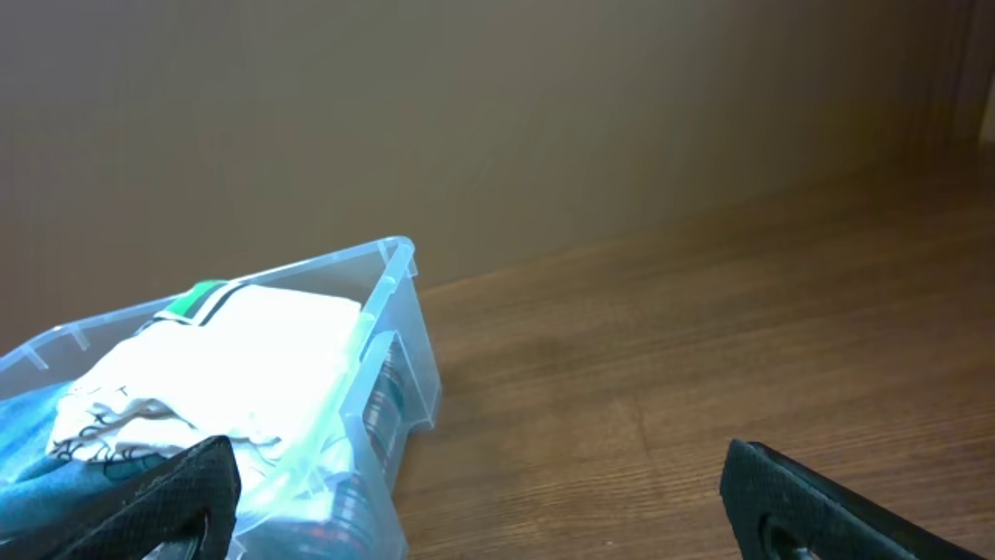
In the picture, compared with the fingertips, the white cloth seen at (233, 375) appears higher.
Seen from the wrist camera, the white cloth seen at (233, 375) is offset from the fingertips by 14.8 cm to the left.
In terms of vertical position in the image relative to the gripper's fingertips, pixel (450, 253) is further up.
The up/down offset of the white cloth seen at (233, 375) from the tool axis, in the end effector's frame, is 9.8 cm down.
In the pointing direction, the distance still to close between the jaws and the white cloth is 16.4 cm.
